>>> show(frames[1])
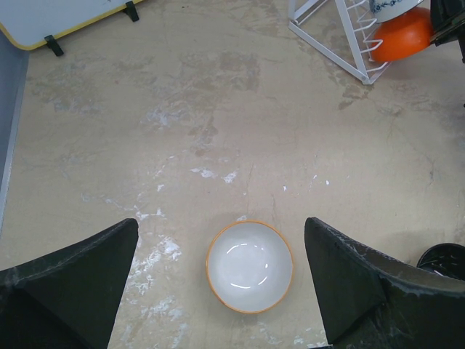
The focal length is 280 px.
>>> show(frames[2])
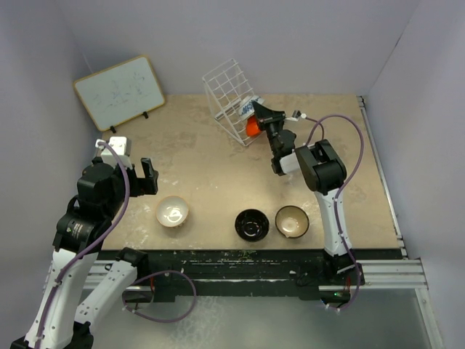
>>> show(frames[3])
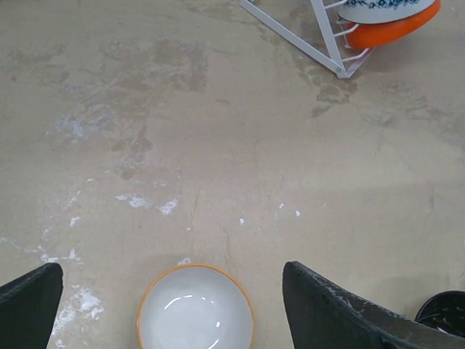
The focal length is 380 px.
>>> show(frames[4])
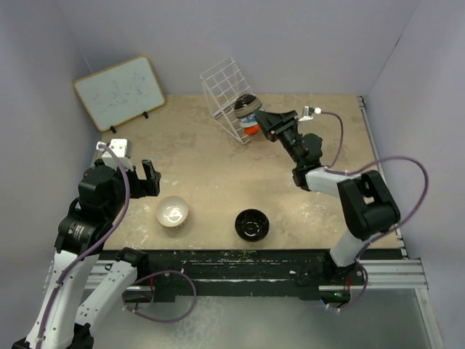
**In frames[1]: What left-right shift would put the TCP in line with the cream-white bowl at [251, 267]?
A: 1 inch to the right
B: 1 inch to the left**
A

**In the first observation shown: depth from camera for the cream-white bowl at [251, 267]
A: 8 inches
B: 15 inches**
B

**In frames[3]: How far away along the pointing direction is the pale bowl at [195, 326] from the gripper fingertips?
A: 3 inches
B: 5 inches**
A

